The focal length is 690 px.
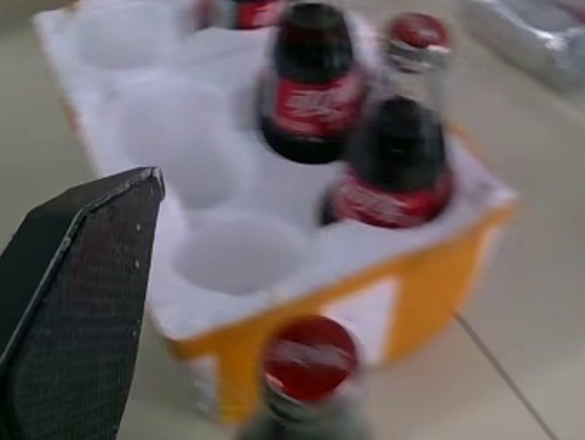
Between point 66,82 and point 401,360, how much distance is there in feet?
0.766

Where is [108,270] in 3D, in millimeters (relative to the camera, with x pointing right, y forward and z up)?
(-21, 81, -6)

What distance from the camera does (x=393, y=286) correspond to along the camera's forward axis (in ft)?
1.005

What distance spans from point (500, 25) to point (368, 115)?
299 mm

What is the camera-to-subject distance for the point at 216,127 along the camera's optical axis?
14.84 inches

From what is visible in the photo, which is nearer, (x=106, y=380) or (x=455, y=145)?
(x=106, y=380)

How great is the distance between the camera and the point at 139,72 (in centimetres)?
37.5

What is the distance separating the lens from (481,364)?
1.187 feet

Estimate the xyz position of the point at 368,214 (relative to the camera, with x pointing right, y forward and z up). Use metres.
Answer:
(0.035, 0.309, 0.003)

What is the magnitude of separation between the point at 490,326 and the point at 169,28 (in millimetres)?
261

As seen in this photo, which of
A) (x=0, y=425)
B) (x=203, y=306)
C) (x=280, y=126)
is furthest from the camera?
(x=280, y=126)

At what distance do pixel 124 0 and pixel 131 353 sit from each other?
1.230 feet

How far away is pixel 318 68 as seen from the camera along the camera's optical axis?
0.339 metres

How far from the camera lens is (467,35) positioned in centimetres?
55.2

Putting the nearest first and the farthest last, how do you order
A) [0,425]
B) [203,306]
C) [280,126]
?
[0,425]
[203,306]
[280,126]

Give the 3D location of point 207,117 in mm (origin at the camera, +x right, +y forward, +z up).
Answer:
(-46, 374, 57)

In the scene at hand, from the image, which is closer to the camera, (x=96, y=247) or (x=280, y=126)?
(x=96, y=247)

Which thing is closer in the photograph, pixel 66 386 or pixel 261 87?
pixel 66 386

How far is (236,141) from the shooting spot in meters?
0.381

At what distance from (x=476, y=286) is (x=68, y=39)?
0.280 m

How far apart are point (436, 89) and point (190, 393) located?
0.630 ft

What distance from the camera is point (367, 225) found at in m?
0.305

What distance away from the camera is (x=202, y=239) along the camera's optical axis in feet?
1.070
